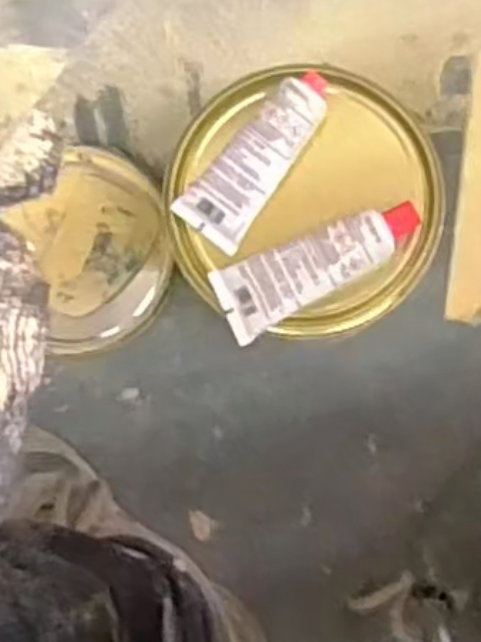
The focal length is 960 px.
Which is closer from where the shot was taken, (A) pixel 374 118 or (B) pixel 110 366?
(A) pixel 374 118

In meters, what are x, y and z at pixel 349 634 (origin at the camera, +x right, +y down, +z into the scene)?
(0.073, 0.208, 0.653)

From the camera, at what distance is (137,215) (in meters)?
0.685

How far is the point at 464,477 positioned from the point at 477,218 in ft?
0.751

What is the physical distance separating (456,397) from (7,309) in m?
0.528

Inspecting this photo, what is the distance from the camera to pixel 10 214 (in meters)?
0.696

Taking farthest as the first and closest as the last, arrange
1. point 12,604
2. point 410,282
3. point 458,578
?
point 458,578 > point 410,282 > point 12,604

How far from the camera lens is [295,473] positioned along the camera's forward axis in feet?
2.202

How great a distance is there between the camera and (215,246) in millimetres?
556

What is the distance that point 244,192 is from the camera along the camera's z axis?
0.546 meters

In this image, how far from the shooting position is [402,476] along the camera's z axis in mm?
670

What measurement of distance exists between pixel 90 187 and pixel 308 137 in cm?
20.3

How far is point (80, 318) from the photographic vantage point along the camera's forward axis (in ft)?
2.230

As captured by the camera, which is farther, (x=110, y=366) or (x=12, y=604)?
(x=110, y=366)

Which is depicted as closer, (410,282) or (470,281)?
(470,281)

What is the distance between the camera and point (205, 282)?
0.557 metres

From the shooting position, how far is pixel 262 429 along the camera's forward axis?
0.673 m

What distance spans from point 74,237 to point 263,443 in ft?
0.652

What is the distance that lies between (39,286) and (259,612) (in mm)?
519

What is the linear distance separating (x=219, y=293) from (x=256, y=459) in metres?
0.167

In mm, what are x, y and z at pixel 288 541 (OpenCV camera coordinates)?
(33, 151, 668)

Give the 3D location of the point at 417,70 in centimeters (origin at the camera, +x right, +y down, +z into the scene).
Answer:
(12.8, -18.1, 68.4)

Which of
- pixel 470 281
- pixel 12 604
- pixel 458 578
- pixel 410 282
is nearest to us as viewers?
pixel 12 604
